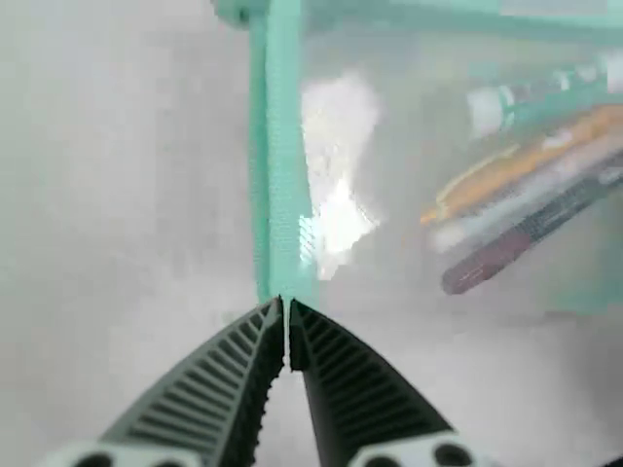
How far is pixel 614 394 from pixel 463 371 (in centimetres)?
8.8

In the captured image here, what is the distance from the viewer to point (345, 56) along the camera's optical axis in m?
0.212

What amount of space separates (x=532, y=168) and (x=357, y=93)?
0.097m

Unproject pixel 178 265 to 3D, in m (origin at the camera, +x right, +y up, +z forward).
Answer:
(-0.079, -0.018, 0.259)

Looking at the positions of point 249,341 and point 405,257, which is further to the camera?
point 405,257

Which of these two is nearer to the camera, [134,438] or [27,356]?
[134,438]

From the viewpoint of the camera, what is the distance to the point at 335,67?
21.5cm

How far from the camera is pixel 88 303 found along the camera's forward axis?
0.885ft

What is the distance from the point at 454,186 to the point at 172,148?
0.498 ft

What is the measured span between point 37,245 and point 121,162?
76 mm

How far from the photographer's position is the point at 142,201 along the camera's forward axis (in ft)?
0.824

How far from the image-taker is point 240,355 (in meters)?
0.103

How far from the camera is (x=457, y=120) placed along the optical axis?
21.5cm

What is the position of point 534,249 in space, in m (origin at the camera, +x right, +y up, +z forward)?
(0.123, -0.008, 0.244)

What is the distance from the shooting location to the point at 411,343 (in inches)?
10.27

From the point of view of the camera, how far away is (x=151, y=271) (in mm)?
262

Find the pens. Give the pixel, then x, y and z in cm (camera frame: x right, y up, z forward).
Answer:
[526, 208], at (11.4, 1.4, 23.4)

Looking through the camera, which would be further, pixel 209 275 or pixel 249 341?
pixel 209 275
